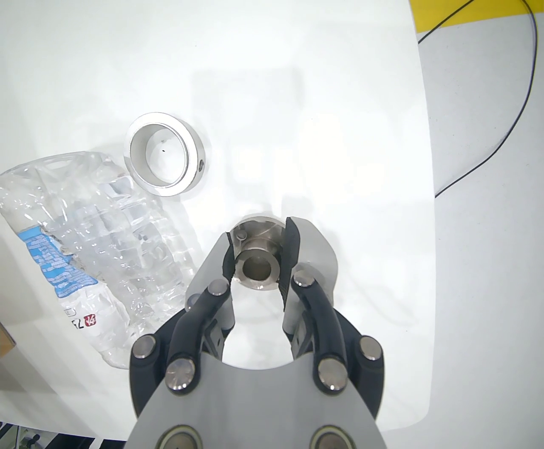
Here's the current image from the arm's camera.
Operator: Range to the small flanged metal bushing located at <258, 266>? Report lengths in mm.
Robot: ~124 mm
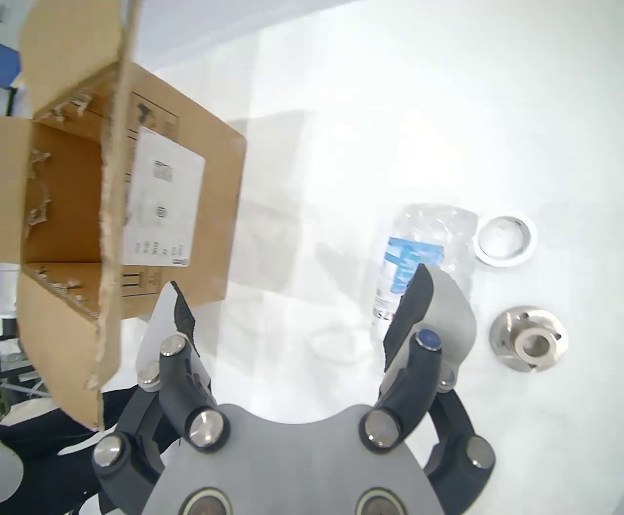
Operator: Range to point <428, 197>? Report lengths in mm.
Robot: ~230 mm
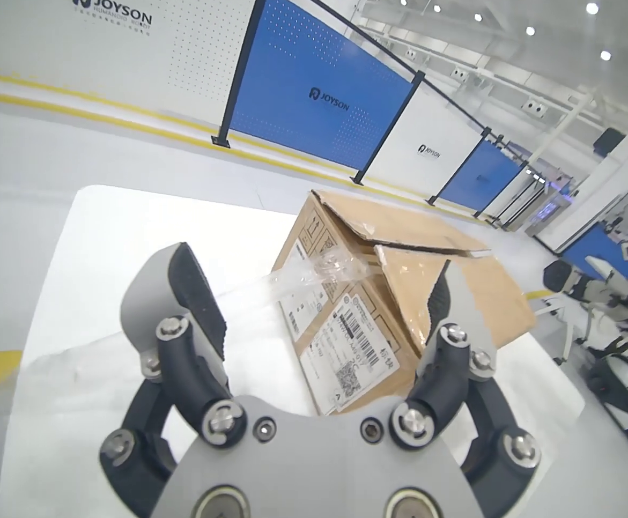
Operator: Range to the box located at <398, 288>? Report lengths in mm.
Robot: ~217 mm
